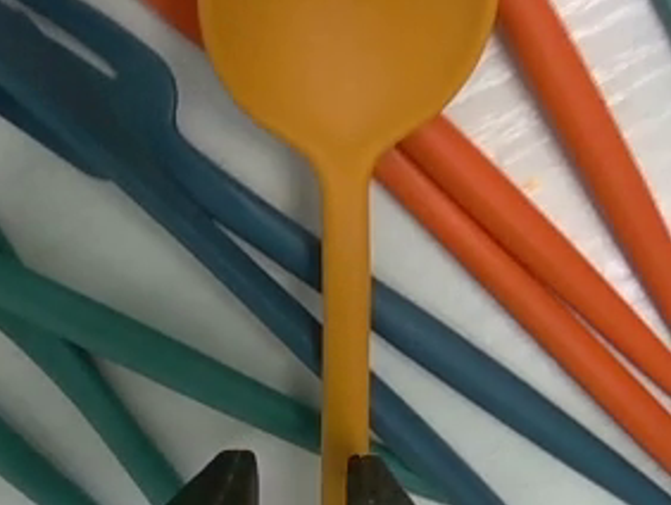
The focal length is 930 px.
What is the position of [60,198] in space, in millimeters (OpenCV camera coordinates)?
(-45, -9, 155)

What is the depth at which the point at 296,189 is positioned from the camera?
6.13 inches

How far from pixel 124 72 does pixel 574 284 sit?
82mm

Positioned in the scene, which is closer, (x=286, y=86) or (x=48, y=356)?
(x=286, y=86)

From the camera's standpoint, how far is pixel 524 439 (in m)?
0.172

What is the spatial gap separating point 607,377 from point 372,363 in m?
0.042

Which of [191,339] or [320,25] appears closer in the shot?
[320,25]

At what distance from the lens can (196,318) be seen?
6.38 inches

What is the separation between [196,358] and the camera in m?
0.162

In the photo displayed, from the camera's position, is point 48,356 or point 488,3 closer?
point 488,3

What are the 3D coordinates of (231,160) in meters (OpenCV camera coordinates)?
(-0.017, -0.015, 0.154)

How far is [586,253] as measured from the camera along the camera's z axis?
0.163 m

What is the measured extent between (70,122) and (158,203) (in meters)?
0.018

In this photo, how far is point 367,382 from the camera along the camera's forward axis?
0.152 metres

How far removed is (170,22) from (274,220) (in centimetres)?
3.4

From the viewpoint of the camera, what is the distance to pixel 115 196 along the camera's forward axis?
0.510 ft

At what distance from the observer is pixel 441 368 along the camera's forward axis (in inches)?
6.41
